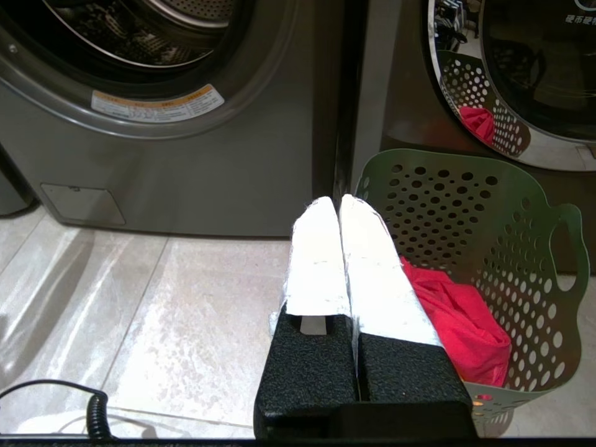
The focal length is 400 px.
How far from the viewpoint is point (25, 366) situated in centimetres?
74.9

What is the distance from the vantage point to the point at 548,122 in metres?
0.588

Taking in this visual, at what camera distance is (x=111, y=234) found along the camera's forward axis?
3.105 feet

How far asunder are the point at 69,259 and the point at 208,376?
1.422ft

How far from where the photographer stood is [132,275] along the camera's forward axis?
0.873 metres

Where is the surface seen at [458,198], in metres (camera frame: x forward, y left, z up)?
(0.698, -0.281, 0.044)

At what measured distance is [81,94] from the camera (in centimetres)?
70.9

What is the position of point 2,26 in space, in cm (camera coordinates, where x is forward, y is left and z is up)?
(63.3, 46.2, 30.8)

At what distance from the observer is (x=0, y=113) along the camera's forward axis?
2.376 ft

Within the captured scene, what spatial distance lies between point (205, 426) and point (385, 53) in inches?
25.68

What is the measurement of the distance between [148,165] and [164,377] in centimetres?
39.4

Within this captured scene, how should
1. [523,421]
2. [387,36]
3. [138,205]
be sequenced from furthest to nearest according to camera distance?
[138,205] > [523,421] > [387,36]

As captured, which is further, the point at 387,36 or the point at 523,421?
the point at 523,421

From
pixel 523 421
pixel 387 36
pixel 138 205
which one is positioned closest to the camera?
pixel 387 36

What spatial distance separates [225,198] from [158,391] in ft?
1.249

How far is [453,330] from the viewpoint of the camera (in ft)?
1.852

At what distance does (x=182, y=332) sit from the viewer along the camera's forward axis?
78.4cm

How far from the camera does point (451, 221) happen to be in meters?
0.736

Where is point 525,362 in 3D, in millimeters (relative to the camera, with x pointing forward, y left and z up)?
(538, -309, -188)

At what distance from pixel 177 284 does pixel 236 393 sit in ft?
0.884

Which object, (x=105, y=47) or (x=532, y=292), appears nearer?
(x=532, y=292)

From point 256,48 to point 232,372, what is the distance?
0.554m

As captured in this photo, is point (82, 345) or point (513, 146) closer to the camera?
point (513, 146)
